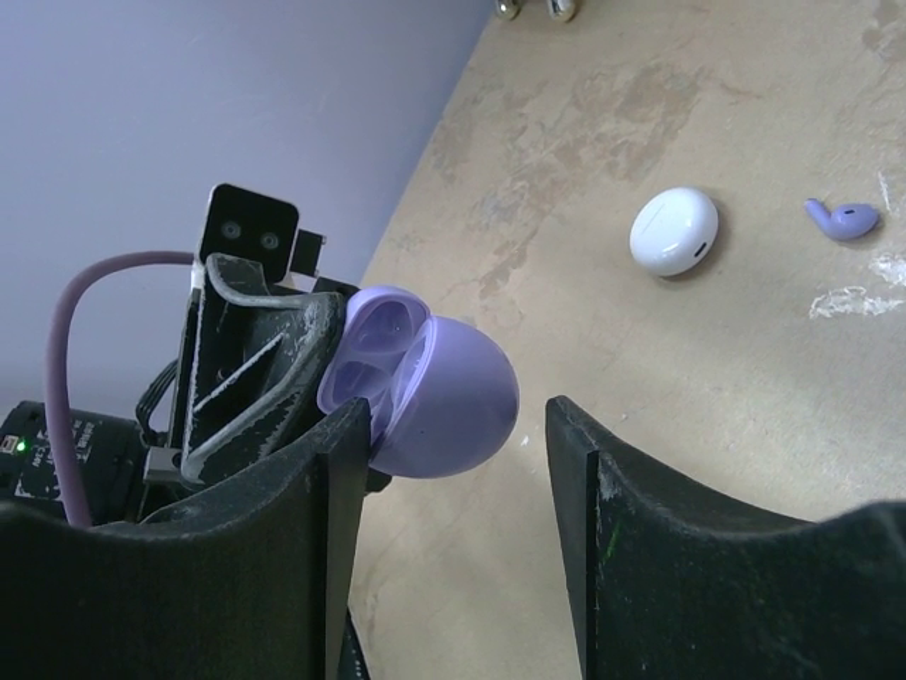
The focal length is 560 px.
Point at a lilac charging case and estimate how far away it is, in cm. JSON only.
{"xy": [439, 386], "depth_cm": 13.6}
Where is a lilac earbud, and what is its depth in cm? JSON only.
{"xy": [851, 220], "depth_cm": 23.1}
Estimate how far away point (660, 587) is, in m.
0.062
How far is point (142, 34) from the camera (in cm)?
56.4
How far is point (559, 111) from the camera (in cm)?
46.1
